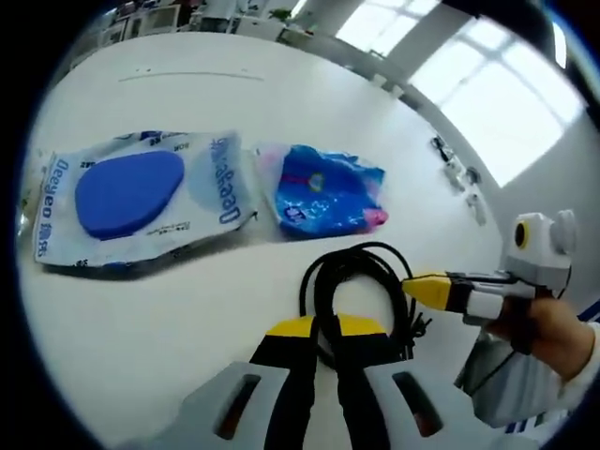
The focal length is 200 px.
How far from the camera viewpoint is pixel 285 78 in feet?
1.07

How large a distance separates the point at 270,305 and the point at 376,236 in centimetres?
13.7

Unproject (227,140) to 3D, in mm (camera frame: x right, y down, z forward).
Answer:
(-81, -80, 148)

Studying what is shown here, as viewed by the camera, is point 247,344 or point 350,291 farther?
point 350,291

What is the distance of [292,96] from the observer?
0.955 ft

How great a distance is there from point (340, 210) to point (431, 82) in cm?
270.4

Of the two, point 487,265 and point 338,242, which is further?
point 487,265

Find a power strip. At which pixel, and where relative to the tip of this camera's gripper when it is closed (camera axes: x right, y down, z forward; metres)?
(457, 173), offset (0.503, -0.261, 0.450)

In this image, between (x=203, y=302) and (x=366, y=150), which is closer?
(x=203, y=302)

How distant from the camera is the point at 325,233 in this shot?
17.4cm

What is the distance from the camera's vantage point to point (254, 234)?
0.14 m

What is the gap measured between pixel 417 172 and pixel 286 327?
16.61 inches

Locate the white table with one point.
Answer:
(141, 319)

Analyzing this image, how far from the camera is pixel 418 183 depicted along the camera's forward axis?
0.36m

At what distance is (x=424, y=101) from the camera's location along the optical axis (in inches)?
70.73

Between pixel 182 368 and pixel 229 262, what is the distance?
80 mm

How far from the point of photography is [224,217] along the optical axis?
121 mm

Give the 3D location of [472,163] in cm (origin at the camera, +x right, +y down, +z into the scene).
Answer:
(162.8, -72.7, 156.4)

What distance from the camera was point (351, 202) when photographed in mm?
202

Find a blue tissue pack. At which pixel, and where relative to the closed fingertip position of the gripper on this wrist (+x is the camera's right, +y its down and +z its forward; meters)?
[328, 192], offset (0.012, -0.088, 0.067)

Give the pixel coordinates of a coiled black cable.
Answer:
[354,277]
